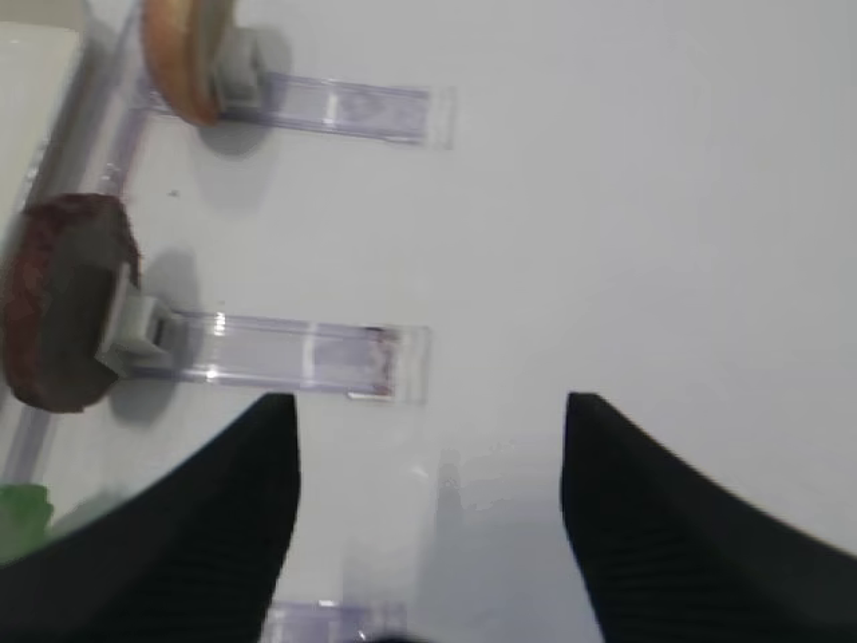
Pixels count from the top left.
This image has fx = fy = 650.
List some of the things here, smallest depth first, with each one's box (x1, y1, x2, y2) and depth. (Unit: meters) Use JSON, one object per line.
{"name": "brown toy patty", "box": [3, 194, 139, 413], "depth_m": 0.235}
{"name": "green toy lettuce", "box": [0, 485, 54, 564], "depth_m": 0.236}
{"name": "clear plastic strip", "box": [0, 406, 52, 484], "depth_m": 0.292}
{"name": "clear plastic strip", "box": [130, 313, 430, 402], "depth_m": 0.317}
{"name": "clear plastic strip", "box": [95, 109, 147, 197], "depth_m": 0.337}
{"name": "white plastic tray", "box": [0, 0, 87, 241], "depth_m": 0.365}
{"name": "clear plastic strip", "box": [141, 72, 454, 147], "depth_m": 0.368}

